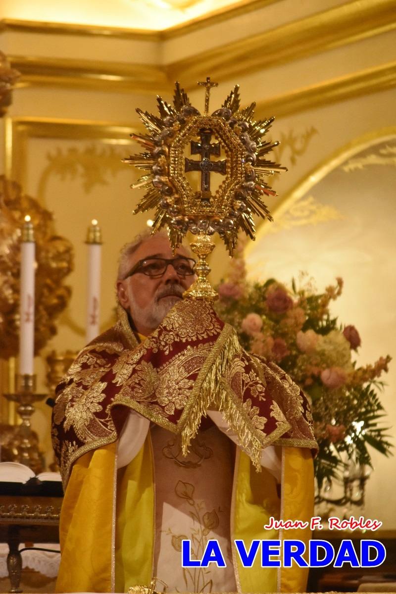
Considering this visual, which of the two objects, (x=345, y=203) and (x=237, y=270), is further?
(x=345, y=203)

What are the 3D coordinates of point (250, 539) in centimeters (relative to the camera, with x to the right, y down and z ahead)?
(14, 67, 486)

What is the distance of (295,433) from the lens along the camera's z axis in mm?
4723

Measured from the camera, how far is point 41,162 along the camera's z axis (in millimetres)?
8712

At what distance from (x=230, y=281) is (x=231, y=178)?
1.73m

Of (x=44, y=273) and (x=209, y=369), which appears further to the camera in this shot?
(x=44, y=273)

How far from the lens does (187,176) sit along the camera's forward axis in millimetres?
8827

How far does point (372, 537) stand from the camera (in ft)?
18.5

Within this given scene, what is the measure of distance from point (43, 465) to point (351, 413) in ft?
6.97

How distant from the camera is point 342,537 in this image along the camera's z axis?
554 centimetres

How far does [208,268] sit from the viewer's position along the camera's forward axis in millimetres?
4560

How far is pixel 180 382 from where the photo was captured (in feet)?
14.9

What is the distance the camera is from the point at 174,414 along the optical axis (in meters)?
4.52

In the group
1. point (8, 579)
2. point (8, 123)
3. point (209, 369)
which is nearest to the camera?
point (209, 369)

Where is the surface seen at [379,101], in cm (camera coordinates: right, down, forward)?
(74, -79, 718)

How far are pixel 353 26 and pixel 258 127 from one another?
2.63 metres

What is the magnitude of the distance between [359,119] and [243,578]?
3033 mm

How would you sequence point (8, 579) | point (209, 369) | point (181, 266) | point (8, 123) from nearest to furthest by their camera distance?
point (209, 369), point (181, 266), point (8, 579), point (8, 123)

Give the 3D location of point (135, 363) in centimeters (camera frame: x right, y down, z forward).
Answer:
(-17, 18, 468)

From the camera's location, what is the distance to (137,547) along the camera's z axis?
486cm

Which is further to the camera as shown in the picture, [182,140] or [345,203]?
[345,203]

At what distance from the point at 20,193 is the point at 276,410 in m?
4.19

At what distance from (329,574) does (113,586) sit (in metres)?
0.82
